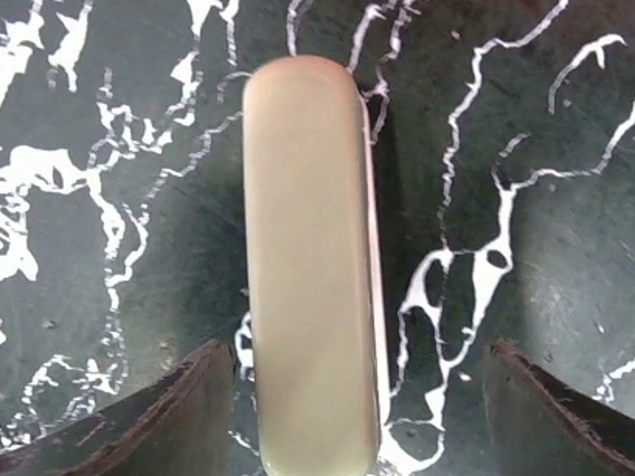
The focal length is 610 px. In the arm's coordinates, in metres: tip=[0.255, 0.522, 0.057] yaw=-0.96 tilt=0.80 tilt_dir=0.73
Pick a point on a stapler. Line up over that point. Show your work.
Stapler: pixel (315, 269)
Where the gripper would land: (360, 361)
Error right in the picture ≈ -0.009 m
Error up in the picture ≈ 0.024 m
Picture right, in the arm's axes = (cos(yaw), sin(yaw)) = (cos(-0.96), sin(-0.96)) = (0.574, -0.819)
Picture up, in the arm's axes = (-sin(yaw), cos(yaw)) = (0.819, 0.574)
Move = error right × picture right + error up × picture up = -0.009 × (0.574, -0.819) + 0.024 × (0.819, 0.574) = (0.014, 0.021) m
New position = tip + move = (0.255, 0.522) + (0.014, 0.021) = (0.269, 0.543) m
Distance to move = √(0.014² + 0.021²) = 0.025 m
Lined up before the move (within 0.02 m)? 0.025 ≥ 0.02, so no
